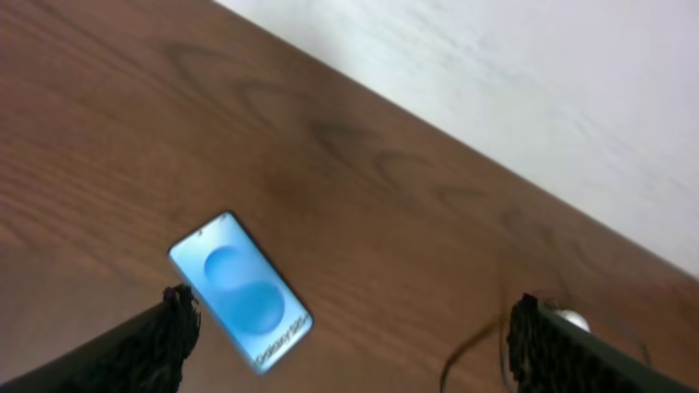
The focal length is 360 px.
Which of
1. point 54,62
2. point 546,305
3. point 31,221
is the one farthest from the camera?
point 546,305

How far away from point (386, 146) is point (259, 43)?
22.5 centimetres

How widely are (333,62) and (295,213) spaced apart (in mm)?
219

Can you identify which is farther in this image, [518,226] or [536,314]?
[518,226]

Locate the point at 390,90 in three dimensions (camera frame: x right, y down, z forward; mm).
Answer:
(56, -152, 509)

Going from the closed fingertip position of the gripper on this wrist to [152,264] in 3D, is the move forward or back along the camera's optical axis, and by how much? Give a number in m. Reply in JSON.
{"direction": "forward", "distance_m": 0.252}

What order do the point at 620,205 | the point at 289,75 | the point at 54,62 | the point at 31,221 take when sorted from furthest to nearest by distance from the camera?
the point at 620,205, the point at 289,75, the point at 54,62, the point at 31,221

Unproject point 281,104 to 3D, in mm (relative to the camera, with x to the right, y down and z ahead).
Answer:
(-92, -121, 464)

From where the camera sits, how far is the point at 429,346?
0.454 meters

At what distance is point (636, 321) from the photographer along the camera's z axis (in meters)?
0.664

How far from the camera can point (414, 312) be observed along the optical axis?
459 mm

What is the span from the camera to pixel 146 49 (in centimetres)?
40.8

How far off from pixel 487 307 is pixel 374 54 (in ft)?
1.279

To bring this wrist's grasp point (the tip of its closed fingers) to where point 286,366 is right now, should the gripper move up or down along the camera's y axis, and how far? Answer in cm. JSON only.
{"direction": "down", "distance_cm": 14.6}

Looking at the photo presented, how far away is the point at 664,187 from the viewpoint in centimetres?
55.5

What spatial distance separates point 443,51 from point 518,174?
0.292 m

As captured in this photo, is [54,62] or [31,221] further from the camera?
[54,62]

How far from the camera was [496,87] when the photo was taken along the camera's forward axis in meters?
0.460

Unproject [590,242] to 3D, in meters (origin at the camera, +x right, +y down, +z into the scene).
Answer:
(0.455, 0.089, 0.671)

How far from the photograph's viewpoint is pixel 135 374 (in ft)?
0.260

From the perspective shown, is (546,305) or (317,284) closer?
(317,284)

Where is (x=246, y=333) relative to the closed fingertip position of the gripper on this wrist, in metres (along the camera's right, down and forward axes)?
(-0.106, 0.105, 0.262)

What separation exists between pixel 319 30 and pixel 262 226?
0.842 feet

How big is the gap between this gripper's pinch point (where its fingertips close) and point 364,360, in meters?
0.353

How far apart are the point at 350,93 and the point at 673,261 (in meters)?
0.775

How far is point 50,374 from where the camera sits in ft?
0.195

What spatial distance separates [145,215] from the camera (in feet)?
1.173
